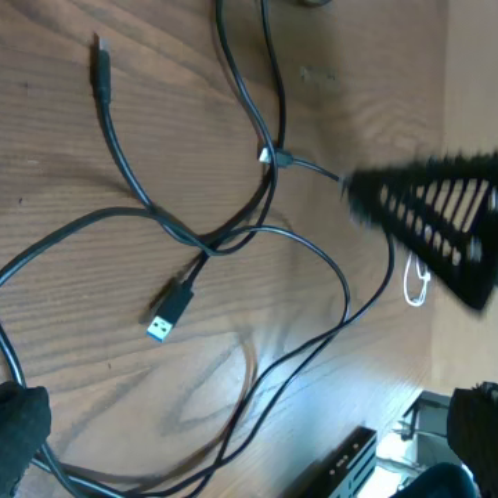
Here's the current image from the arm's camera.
Give me the side offset to the plug at (x=176, y=296), measured from the fingertips. Report lengths in cm. No need to be exact.
=> Left by 5 cm.
How much reach is still needed along the approach axis to get level with the plug at (x=176, y=296) (cm)? No need to be exact.
=> 18 cm.
